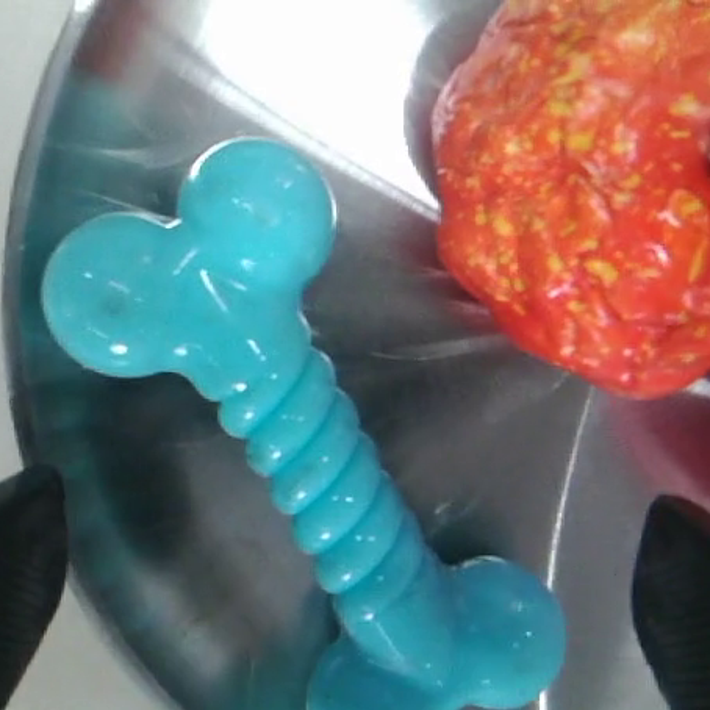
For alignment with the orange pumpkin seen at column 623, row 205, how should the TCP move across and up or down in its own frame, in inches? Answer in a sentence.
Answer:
The in-plane displacement from the gripper axis to the orange pumpkin seen at column 623, row 205 amounts to 1.7 in to the right and 2.0 in up.
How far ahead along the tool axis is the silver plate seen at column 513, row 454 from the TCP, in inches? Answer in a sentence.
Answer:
The remaining forward travel before the fingers are even with the silver plate seen at column 513, row 454 is 2.4 in.
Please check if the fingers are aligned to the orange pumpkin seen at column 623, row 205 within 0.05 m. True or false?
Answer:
false
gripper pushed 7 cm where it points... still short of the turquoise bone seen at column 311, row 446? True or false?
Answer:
false
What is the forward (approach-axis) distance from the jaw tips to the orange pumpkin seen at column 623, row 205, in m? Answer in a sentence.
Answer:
Only counting the approach direction, the orange pumpkin seen at column 623, row 205 is forward of the fingertip plane by 0.022 m.
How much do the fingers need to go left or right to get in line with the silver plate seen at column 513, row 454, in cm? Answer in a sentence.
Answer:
The lateral shift required before the jaws line up with the silver plate seen at column 513, row 454 is 4.0 cm to the right.
